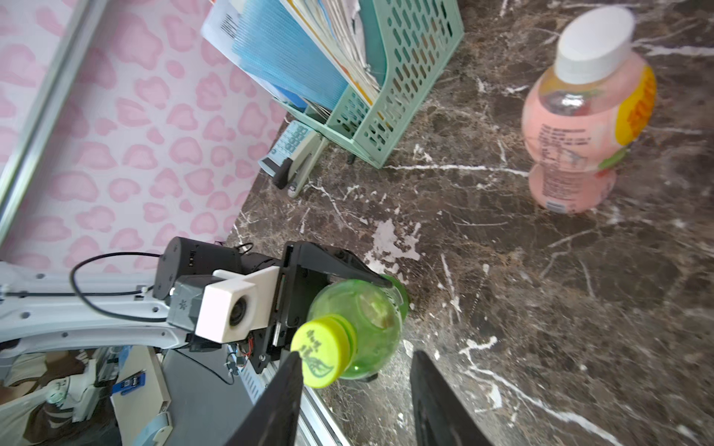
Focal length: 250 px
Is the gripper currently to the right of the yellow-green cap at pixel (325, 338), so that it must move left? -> Yes
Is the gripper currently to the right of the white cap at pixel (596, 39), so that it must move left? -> No
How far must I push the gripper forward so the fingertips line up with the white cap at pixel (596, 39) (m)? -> Roughly 0.095 meters
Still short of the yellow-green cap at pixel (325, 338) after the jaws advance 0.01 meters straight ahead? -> Yes
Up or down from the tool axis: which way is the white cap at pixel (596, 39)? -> Up
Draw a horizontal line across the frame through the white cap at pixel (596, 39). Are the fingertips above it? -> No
